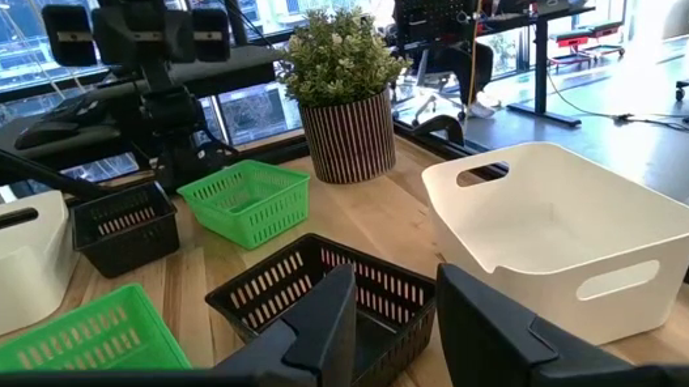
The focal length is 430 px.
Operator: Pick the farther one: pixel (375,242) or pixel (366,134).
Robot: Pixel (366,134).
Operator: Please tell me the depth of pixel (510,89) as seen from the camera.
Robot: 3.76 m.
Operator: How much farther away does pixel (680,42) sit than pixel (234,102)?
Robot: 0.86 m.
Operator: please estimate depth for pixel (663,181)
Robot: 2.22 m.
